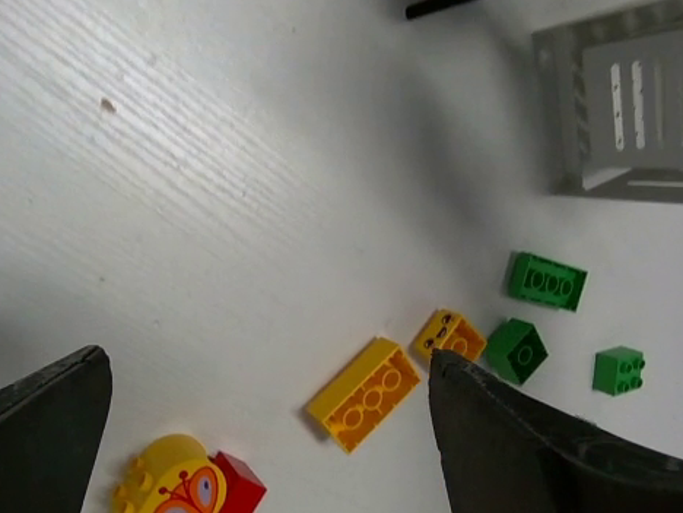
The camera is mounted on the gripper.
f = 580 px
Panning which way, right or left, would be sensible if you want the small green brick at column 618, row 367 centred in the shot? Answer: Right
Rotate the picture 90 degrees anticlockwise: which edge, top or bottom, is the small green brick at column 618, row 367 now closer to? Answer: Top
